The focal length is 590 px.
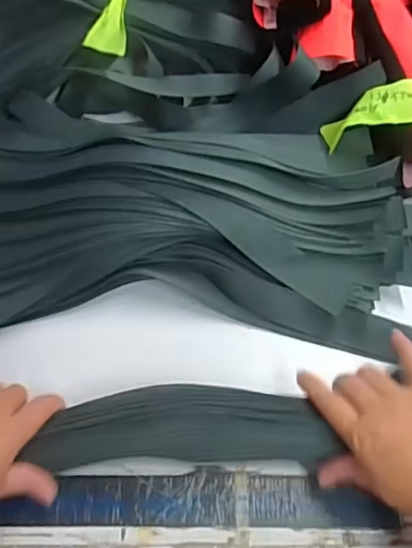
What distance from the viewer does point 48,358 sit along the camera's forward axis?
1.962 feet

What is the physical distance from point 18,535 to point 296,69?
1.680 feet

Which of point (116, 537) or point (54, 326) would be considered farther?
point (54, 326)

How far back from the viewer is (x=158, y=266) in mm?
584

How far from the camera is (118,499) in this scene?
19.87 inches

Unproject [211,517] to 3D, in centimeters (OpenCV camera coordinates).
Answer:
(0.4, 19.6, 49.9)

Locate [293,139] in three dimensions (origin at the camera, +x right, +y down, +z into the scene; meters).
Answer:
(0.098, -0.151, 0.654)

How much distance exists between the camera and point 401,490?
428mm

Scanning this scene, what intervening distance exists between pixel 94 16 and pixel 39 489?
0.520 metres

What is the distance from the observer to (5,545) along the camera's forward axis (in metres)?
0.484

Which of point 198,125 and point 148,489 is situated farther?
point 198,125

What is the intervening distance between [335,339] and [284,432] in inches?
5.35

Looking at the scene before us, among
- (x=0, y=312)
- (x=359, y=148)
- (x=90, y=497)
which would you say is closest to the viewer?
(x=90, y=497)

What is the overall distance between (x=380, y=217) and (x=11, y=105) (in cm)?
43.1

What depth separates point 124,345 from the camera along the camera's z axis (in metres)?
0.614

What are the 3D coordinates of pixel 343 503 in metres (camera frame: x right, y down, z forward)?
(0.112, 0.187, 0.506)

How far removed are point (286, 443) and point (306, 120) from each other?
1.178 ft

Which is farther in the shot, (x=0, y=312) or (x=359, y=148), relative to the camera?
(x=359, y=148)

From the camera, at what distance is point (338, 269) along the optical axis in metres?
0.579

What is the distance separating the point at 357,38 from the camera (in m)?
0.633

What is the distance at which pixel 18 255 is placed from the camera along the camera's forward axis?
22.65 inches

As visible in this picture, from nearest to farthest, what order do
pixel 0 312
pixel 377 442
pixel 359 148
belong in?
pixel 377 442
pixel 0 312
pixel 359 148

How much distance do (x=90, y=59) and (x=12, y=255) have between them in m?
0.302
